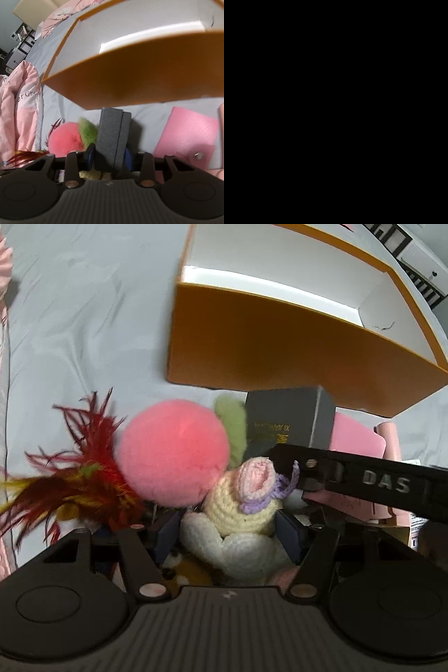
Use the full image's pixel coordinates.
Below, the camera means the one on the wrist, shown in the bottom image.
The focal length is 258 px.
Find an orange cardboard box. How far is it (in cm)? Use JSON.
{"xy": [297, 362], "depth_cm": 20.7}
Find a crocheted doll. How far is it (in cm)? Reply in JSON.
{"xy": [245, 507], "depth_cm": 12.7}
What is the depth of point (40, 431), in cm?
18.9
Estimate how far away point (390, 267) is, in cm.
24.1
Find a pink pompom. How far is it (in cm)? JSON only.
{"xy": [173, 451], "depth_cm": 14.9}
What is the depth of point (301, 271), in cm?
27.6
